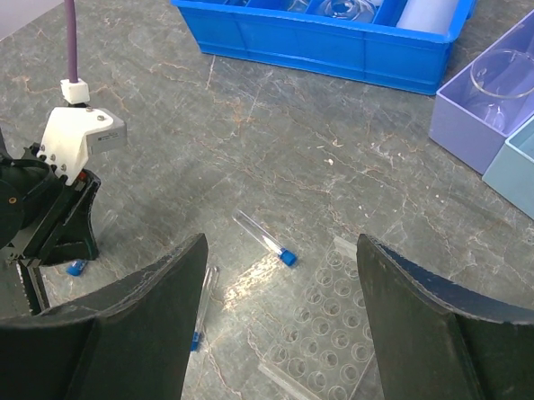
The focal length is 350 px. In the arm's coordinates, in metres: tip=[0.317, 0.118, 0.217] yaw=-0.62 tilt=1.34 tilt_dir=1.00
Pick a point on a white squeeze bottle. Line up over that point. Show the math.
White squeeze bottle: at (432, 2)
Going straight down, the gripper lands at: (321, 315)
Gap right in the image ≈ 0.145 m
Gap up in the image ≈ 0.318 m
Image right, in the arm's axes = (cos(yaw), sin(yaw)) = (cos(-0.62), sin(-0.62)) = (0.814, -0.581)
Image up, in the arm's axes = (-sin(yaw), cos(yaw)) = (0.581, 0.814)
Move = gap right * image right + gap up * image up = 0.145 * (0.814, -0.581) + 0.318 * (0.581, 0.814) = (0.303, 0.175) m
Target = tip + move = (0.317, 0.118) + (0.303, 0.175) = (0.620, 0.293) m
Length of the move = sqrt(0.303^2 + 0.175^2) = 0.350 m
Lined up before moving (within 0.02 m)? 0.350 >= 0.02, so no
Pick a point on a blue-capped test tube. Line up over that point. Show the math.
Blue-capped test tube: at (250, 226)
Going straight down, the gripper lands at: (321, 315)
Gap right in the image ≈ -0.072 m
Gap up in the image ≈ 0.095 m
Image right, in the arm's axes = (cos(yaw), sin(yaw)) = (cos(-0.62), sin(-0.62)) = (0.814, -0.581)
Image up, in the arm's axes = (-sin(yaw), cos(yaw)) = (0.581, 0.814)
Move = gap right * image right + gap up * image up = -0.072 * (0.814, -0.581) + 0.095 * (0.581, 0.814) = (-0.003, 0.119) m
Target = tip + move = (0.317, 0.118) + (-0.003, 0.119) = (0.314, 0.237) m
Length of the move = sqrt((-0.003)^2 + 0.119^2) = 0.119 m
Lined up before moving (within 0.02 m)? 0.119 >= 0.02, so no
